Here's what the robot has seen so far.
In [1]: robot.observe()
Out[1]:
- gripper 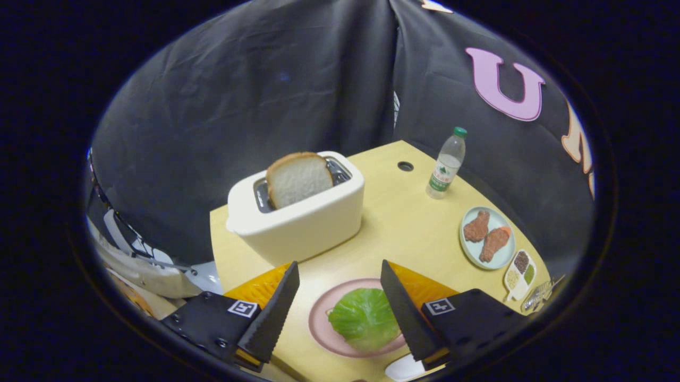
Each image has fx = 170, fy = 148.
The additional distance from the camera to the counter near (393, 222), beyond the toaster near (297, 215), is 177 millimeters.
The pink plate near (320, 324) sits 217 millimeters from the camera.
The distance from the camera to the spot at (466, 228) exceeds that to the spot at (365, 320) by 126 millimeters.
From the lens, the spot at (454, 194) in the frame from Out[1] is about 447 millimeters away.
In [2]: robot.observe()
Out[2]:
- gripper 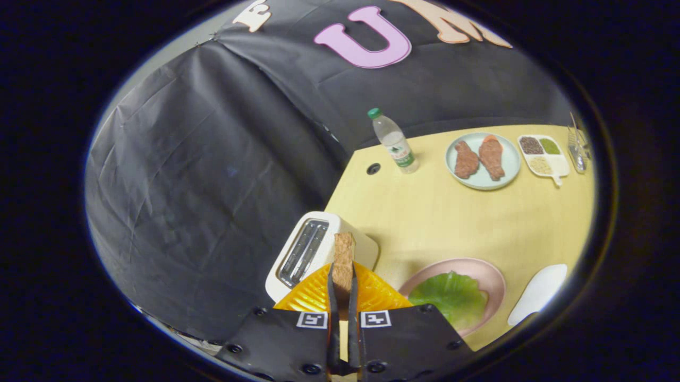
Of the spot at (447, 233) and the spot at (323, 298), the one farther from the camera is the spot at (447, 233).
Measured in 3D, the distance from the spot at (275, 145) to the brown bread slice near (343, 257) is 657 millimeters.
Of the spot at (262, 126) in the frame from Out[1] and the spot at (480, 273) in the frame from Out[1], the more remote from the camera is the spot at (262, 126) in the frame from Out[1].
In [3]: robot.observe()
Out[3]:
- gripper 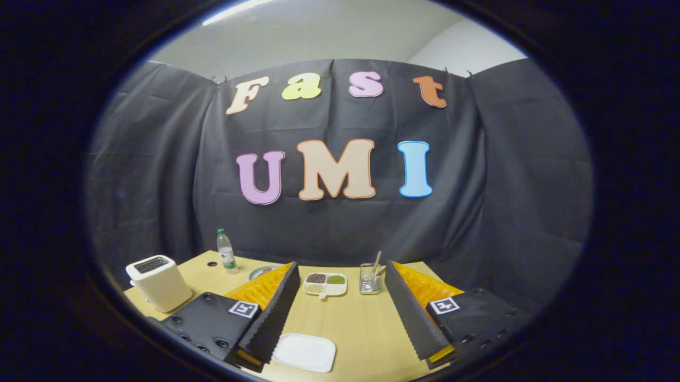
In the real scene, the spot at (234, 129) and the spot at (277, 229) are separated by 682 millimeters, point to point.
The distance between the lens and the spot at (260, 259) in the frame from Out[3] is 825 millimeters.
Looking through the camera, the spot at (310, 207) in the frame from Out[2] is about 743 millimeters away.
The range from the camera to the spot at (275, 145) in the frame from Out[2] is 644 millimeters.
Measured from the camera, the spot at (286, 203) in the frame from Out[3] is 778 millimeters away.
